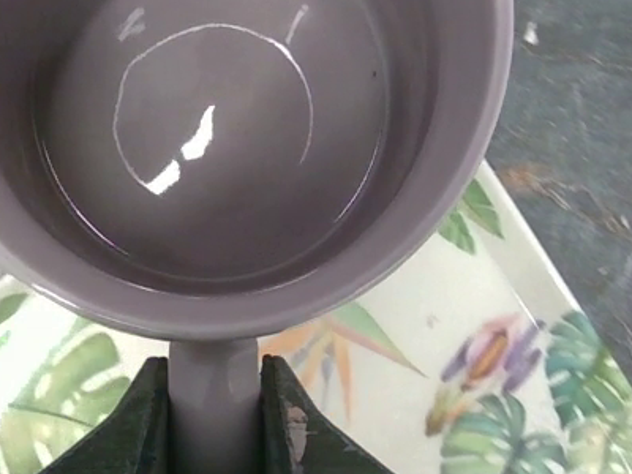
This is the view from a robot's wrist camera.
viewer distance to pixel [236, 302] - 9.8 centimetres
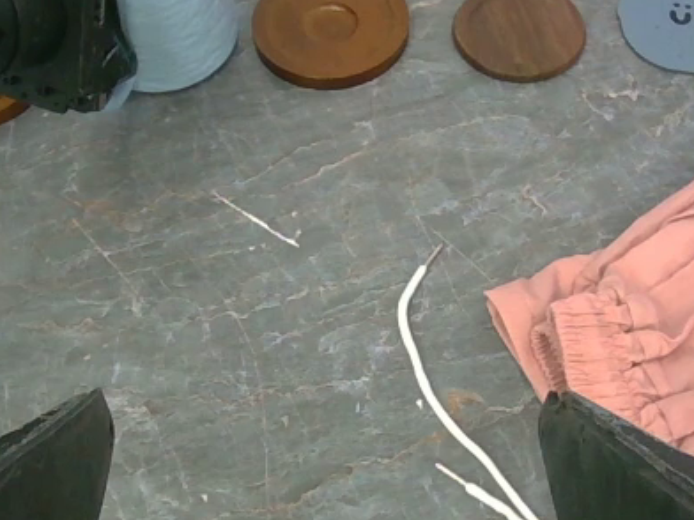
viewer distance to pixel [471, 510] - 37.8 centimetres
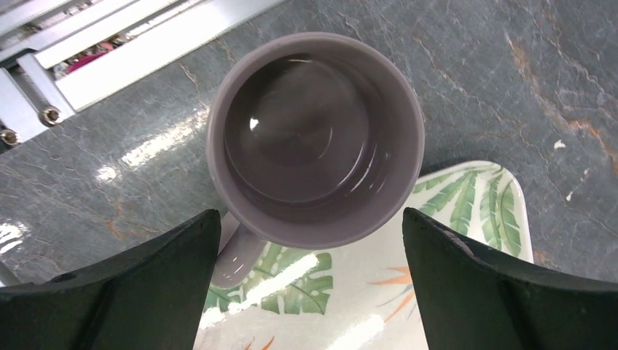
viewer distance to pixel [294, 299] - 22.9 centimetres
